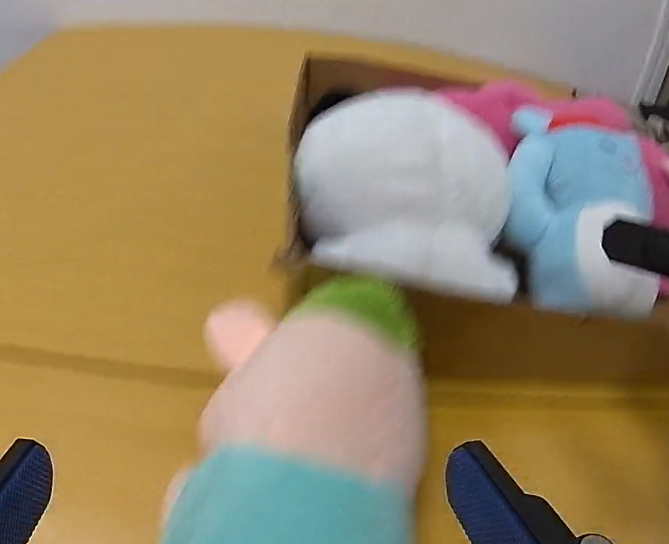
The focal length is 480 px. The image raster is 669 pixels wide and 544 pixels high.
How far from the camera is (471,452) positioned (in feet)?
0.330

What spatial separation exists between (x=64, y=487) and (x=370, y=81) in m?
0.449

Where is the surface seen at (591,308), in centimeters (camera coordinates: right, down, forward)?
(16.9, 2.1, 28.0)

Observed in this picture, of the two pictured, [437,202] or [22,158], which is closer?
[437,202]

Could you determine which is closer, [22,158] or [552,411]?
[552,411]

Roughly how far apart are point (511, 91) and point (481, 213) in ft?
0.715

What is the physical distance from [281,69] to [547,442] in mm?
599

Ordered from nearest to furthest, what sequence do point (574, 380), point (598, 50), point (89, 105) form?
point (574, 380), point (89, 105), point (598, 50)

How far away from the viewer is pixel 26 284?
30.0cm

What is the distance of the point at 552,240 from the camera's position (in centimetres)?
29.6

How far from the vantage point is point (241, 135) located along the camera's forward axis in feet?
1.618

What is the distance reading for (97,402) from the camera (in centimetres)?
24.8

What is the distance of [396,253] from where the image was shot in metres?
0.258

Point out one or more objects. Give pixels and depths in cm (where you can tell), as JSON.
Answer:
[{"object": "white plush", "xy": [400, 188], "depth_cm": 25.6}, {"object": "light blue plush", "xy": [579, 204], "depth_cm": 30.0}, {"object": "pink plush", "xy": [667, 199]}, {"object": "yellow table", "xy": [8, 274], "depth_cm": 30.3}, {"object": "cardboard box", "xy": [528, 340], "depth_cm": 27.2}]

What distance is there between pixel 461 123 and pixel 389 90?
20.8cm

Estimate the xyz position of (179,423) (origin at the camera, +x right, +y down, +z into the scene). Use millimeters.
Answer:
(-86, 86, 251)

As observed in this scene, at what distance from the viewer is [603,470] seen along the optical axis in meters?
0.276

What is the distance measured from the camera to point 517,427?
0.290 m
